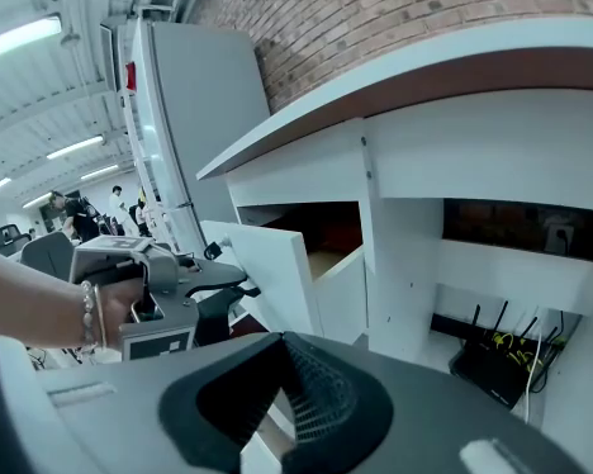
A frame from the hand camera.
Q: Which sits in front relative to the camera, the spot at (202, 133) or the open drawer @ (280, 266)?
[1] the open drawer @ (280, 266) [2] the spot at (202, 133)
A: 1
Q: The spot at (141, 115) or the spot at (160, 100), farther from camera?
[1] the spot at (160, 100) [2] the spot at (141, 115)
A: 2
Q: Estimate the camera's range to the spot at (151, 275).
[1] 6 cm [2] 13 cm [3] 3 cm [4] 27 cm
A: 2
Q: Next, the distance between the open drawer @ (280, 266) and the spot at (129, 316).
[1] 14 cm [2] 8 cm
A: 1
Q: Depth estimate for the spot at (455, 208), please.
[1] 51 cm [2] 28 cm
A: 1
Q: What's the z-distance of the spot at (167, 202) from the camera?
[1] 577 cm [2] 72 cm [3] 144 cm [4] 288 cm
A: 2
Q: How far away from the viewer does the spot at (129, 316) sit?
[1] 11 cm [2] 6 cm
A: 1
